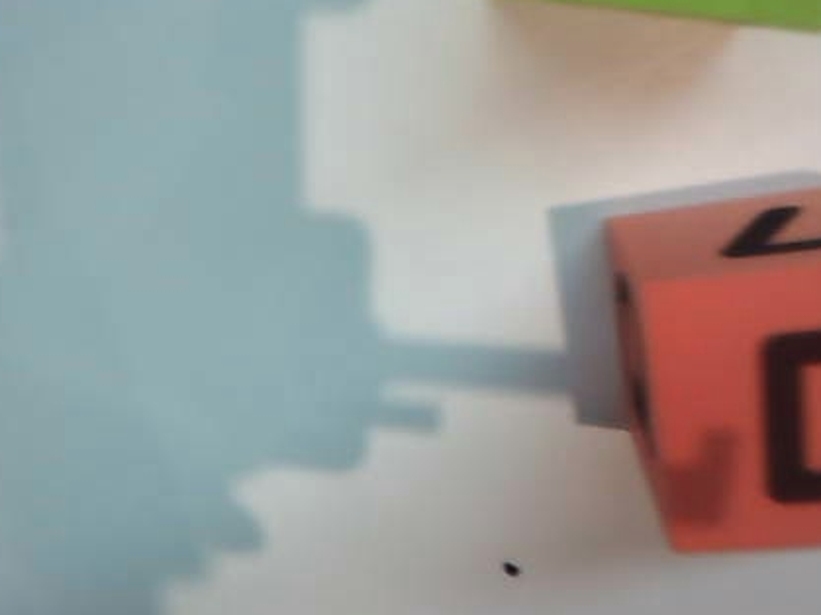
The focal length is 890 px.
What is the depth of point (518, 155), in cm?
19.1
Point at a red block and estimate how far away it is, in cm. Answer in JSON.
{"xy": [765, 304], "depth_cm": 14.2}
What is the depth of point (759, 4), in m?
0.13
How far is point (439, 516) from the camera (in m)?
0.22
